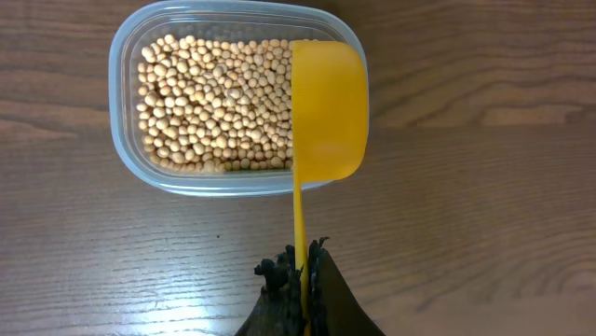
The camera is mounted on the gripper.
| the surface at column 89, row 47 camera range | 0.24m |
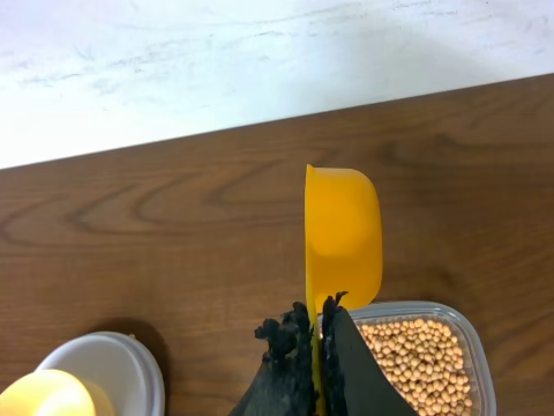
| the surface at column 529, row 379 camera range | 0.34m |
